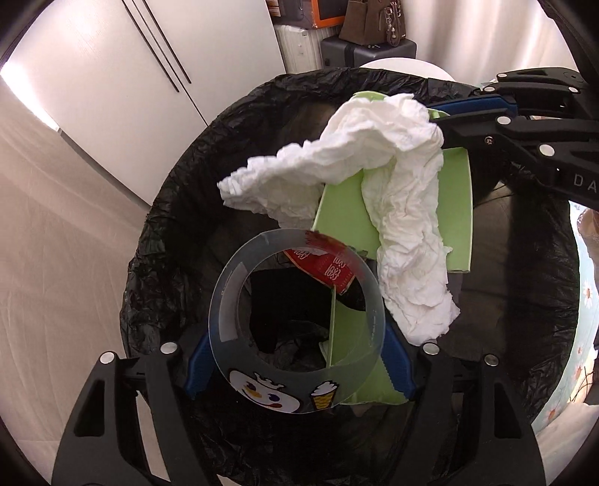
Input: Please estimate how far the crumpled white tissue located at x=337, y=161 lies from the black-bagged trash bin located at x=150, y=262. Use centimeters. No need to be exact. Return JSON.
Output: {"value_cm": 10}
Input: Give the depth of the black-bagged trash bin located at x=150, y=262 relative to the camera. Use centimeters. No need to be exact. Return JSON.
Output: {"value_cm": 10}
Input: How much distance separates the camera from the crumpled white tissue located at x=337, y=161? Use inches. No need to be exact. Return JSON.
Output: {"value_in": 3}
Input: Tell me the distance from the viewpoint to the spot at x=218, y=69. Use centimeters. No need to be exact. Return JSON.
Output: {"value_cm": 75}
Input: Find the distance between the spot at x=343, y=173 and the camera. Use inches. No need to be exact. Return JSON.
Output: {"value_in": 3}
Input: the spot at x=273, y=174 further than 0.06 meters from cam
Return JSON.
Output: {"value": true}
